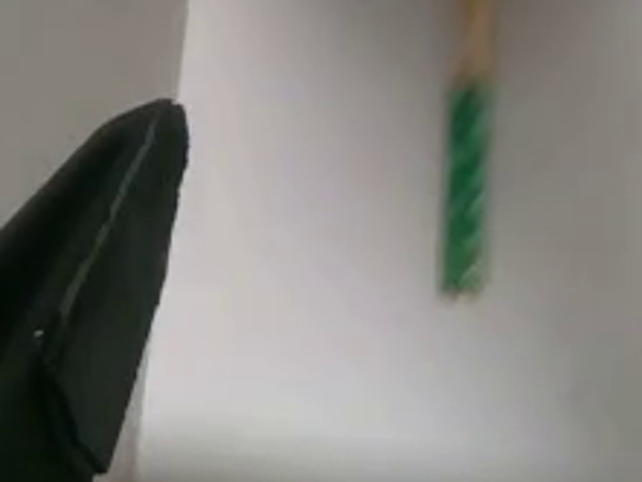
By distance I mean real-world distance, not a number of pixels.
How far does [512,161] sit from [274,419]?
12.7cm

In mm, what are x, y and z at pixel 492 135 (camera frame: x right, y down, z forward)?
(59, -37, 323)

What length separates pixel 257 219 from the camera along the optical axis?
1.151ft

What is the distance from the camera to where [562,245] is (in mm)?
321

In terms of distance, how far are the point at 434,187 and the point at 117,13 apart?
0.385ft

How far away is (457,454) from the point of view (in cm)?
34.1

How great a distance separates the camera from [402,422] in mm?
346

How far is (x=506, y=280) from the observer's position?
32.8 centimetres

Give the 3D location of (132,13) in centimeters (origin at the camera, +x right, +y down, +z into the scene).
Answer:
(-5.9, -7.3, 31.2)

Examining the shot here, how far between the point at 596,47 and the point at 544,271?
0.079m

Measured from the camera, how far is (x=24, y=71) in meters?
0.265

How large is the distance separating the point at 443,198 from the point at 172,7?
0.114m

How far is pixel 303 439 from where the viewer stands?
0.357m

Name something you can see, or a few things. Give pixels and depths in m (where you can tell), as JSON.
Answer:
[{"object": "drawer wall", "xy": [33, 15]}, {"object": "chopsticks", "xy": [472, 45], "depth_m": 0.320}]

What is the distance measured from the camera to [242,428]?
1.188 ft
